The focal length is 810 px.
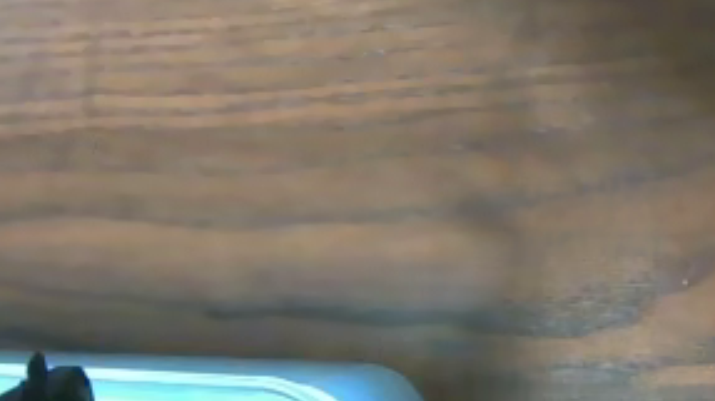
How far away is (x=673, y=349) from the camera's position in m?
0.211

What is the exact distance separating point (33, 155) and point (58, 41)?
38mm

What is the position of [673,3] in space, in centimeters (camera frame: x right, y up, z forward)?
(9.0, 5.6, 21.7)

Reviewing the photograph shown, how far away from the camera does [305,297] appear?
0.808ft

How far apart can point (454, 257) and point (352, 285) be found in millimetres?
31

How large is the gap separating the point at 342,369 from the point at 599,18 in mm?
124

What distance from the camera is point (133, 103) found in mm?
270

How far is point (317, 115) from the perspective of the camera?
250 mm

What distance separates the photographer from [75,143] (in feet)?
0.905

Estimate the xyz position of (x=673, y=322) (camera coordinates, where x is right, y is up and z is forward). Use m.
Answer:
(0.086, -0.034, 0.212)

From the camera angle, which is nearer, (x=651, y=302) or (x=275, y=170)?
(x=651, y=302)

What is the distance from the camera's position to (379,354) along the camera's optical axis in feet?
0.780

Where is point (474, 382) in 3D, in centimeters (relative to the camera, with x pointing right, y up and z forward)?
(3.4, -5.1, 22.8)

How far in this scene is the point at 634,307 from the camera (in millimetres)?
215

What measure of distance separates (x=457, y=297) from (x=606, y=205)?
0.050m

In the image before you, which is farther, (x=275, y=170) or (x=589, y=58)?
(x=275, y=170)

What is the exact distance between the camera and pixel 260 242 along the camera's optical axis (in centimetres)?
25.2

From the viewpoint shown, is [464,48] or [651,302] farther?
[464,48]

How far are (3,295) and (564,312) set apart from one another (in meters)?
0.177

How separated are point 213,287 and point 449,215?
0.248 feet

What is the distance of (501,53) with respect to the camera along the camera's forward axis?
0.764 feet
